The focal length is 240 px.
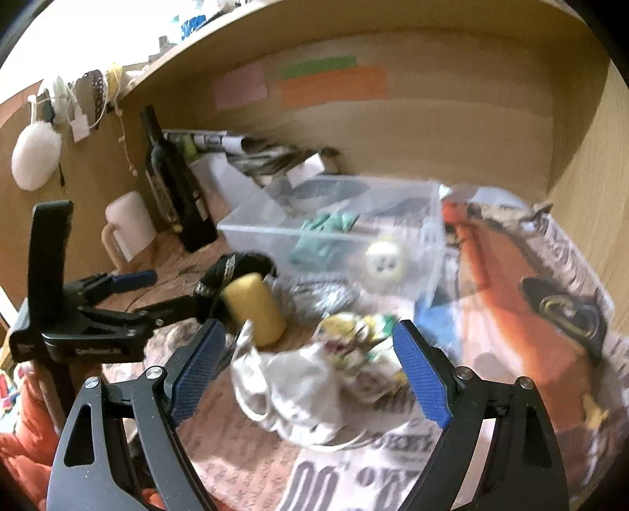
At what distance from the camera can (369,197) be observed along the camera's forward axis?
1.213 feet

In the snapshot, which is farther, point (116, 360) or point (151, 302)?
point (151, 302)

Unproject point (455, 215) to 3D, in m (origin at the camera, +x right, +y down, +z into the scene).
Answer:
(0.262, -0.081, 0.371)

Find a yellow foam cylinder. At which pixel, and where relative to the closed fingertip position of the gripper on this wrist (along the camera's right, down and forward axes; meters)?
[258,311], offset (-0.044, 0.006, 0.069)

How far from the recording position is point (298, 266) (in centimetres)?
27.8

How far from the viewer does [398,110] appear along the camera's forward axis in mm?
341

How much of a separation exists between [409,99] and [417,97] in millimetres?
14

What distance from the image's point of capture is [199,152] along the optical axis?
0.400 meters

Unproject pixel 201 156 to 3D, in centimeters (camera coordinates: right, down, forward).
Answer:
(-19.6, -19.1, 38.5)

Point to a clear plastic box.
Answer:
(334, 236)

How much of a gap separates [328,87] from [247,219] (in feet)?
0.942

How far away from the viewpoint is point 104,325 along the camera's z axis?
4.44 inches

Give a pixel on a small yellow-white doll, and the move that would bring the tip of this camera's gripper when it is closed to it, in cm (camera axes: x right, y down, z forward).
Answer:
(383,258), offset (6.9, -3.9, 9.0)

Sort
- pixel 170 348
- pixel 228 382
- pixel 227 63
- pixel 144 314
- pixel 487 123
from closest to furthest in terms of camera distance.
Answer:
pixel 144 314
pixel 228 382
pixel 170 348
pixel 487 123
pixel 227 63

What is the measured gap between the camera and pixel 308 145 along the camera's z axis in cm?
45.2

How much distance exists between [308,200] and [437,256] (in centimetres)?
27.1

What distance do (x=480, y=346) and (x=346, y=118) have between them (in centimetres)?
41.3

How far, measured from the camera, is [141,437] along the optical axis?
3.8 cm

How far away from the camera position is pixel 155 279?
0.236m

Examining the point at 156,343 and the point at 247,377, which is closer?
the point at 247,377
